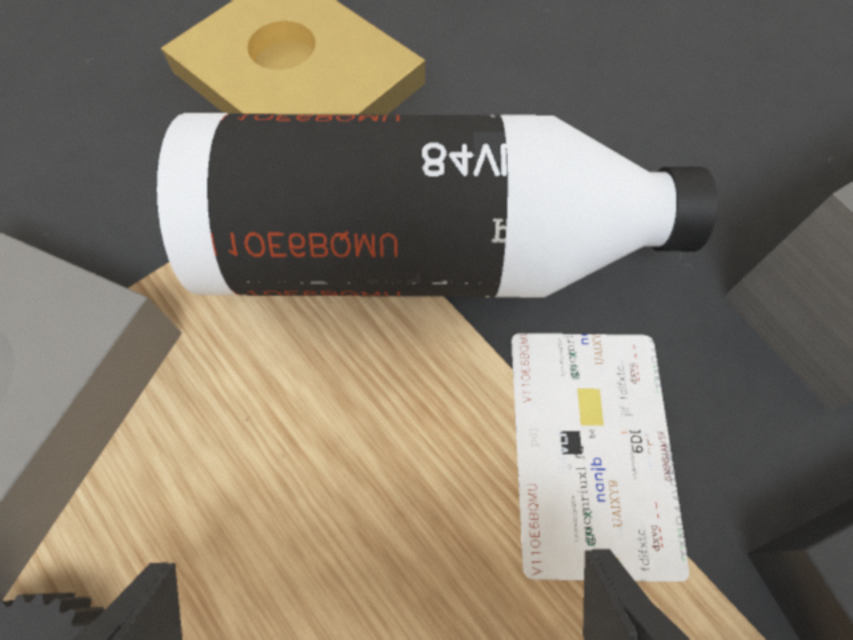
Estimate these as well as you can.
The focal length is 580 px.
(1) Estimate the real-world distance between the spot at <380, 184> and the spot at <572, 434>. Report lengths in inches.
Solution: 4.3
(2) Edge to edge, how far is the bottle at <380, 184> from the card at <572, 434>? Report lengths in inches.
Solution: 0.6
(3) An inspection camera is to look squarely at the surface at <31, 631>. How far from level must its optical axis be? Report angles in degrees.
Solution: 90
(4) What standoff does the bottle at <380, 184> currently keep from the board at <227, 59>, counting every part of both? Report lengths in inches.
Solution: 0.3
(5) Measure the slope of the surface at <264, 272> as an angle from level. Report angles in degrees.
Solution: 77
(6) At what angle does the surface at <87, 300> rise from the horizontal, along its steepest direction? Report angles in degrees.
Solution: 0
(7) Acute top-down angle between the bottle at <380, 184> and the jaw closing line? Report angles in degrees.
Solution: 2
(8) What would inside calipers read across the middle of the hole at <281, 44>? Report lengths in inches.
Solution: 1.2
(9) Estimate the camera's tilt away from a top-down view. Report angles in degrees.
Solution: 24
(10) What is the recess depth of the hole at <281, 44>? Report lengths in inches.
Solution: 0.5
